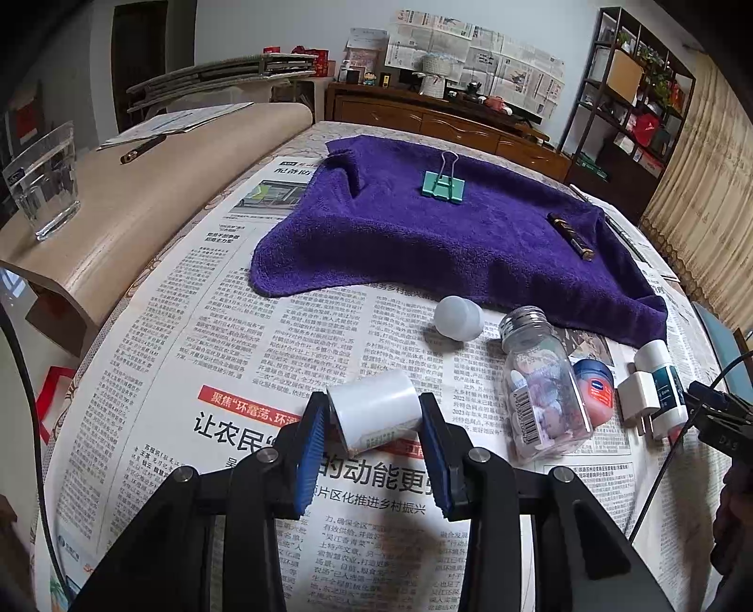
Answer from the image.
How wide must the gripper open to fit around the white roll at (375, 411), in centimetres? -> about 3.1 cm
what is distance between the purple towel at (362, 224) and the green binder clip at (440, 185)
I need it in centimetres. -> about 15.0 cm
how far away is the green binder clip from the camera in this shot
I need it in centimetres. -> about 26.0 cm
